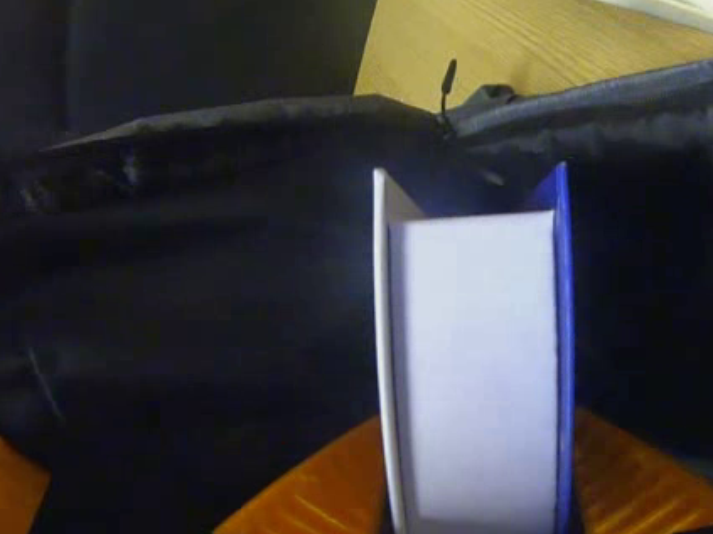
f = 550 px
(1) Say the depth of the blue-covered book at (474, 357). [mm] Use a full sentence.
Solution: Relative to the camera, the blue-covered book at (474, 357) sits at a depth of 101 millimetres.
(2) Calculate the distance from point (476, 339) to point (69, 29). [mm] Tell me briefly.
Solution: Straight-line distance, point (476, 339) to point (69, 29): 485 millimetres.
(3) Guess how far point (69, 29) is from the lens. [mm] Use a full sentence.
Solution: The camera is separated from point (69, 29) by 399 millimetres.
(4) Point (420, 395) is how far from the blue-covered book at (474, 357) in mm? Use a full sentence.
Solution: From the blue-covered book at (474, 357) to point (420, 395) it is 14 millimetres.
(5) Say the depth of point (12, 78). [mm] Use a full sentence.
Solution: The z-distance from the camera to point (12, 78) is 408 millimetres.
